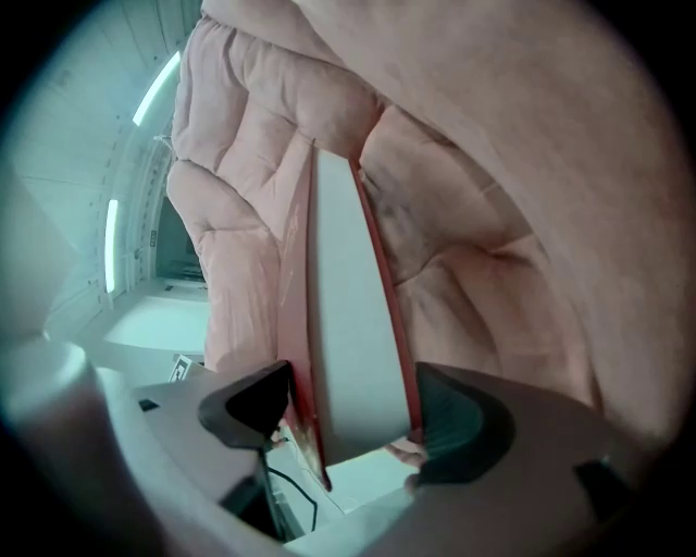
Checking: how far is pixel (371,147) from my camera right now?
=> Pixel (371,147) sits about 16 centimetres away.
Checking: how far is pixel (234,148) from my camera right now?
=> Pixel (234,148) sits about 27 centimetres away.
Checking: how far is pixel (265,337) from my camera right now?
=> Pixel (265,337) sits about 28 centimetres away.
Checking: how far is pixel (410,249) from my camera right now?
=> Pixel (410,249) sits about 16 centimetres away.
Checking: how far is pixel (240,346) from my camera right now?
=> Pixel (240,346) sits about 26 centimetres away.
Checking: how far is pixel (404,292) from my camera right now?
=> Pixel (404,292) sits about 17 centimetres away.
